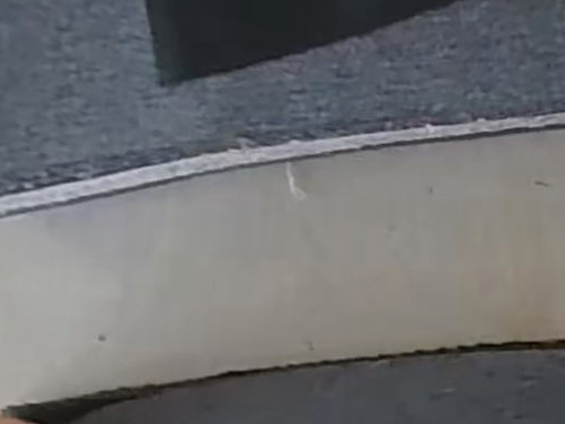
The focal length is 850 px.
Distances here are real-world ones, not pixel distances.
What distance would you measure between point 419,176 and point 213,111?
0.088 m

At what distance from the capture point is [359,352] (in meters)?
0.345

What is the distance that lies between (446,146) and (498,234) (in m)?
0.041

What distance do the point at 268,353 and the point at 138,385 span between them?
0.053 meters

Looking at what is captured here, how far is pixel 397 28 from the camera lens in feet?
0.899

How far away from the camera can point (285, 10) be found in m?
0.285

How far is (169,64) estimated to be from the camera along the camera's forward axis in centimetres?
29.8

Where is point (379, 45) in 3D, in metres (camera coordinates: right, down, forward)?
(0.032, -0.054, 0.275)

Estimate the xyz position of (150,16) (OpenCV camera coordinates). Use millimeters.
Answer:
(-40, -65, 301)

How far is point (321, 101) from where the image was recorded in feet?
0.923

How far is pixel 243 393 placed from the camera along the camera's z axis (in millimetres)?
349

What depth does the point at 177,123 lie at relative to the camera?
11.68 inches

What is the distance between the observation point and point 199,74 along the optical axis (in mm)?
296

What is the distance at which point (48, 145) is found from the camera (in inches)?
12.30

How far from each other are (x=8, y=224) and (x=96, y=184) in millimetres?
65

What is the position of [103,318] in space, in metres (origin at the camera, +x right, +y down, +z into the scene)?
(-0.066, 0.042, 0.377)
